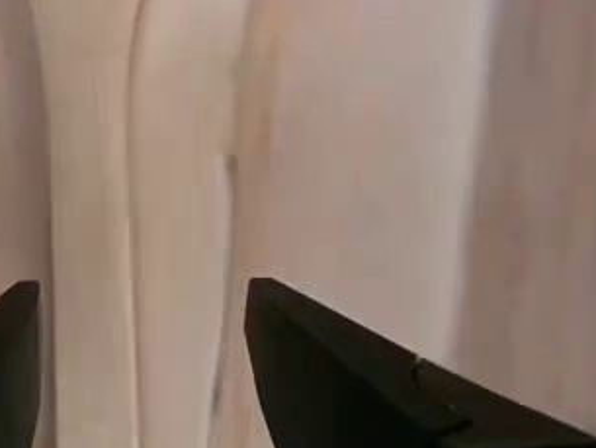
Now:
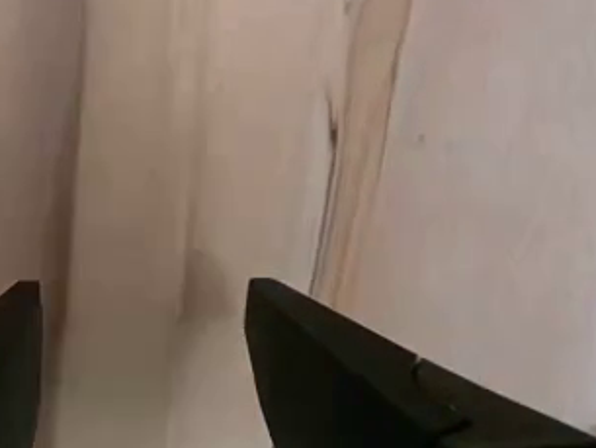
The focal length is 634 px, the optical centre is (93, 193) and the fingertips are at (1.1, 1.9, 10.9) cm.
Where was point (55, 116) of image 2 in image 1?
[38, 170]
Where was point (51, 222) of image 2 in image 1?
[42, 240]
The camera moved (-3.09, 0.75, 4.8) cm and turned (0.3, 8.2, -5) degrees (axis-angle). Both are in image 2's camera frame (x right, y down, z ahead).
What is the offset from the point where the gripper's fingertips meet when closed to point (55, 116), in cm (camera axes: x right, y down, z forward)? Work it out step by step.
Match in image 1: (38, 170)
Lens distortion: small
Without the rotation = (38, 170) rotated by (-0.3, -8.2, 5) degrees = (-53, 164)
Shift in x = -53 - 55 = -108 px
Pixels from centre = -53 - 93 = -146 px
Depth = (focal length · move right - pixels from centre · move ahead) / shift = (634 · (-3.09) - (-146) · 4.8) / (-108) = (-1959.06 - (-700.8)) / (-108) = -1258.26 / (-108) = 11.7 cm
Right of the camera = (x - centre x) · depth / focal length = (55 - 93) · 11.7 / 634 = -0.7 cm
Down from the camera = (y - centre y) · depth / focal length = (116 - 193) · 11.7 / 634 = -1.4 cm
From the fingertips = (right, down, depth) - fingertips = (-0.7, -1.4, 11.7) - (1.1, 1.9, 10.9) = (-1.8, -3.3, 0.8) cm
Would closing now pinch that exact spot? no
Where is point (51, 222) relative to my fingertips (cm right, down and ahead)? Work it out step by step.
Match in image 1: (42, 240)
Lens distortion: small
Without the rotation = (42, 240) rotated by (-0.3, -8.2, 5) degrees = (-55, 236)
Shift in x = -55 - 51 = -106 px
Pixels from centre = -55 - 93 = -148 px
Depth = (focal length · move right - pixels from centre · move ahead) / shift = (634 · (-3.09) - (-148) · 4.8) / (-106) = (-1959.06 - (-710.4)) / (-106) = -1248.66 / (-106) = 11.8 cm
Right of the camera = (x - centre x) · depth / focal length = (51 - 93) · 11.8 / 634 = -0.8 cm
Down from the camera = (y - centre y) · depth / focal length = (222 - 193) · 11.8 / 634 = 0.5 cm
From the fingertips = (right, down, depth) - fingertips = (-0.8, 0.5, 11.8) - (1.1, 1.9, 10.9) = (-1.9, -1.4, 0.9) cm
Would closing now pinch that exact spot? maybe
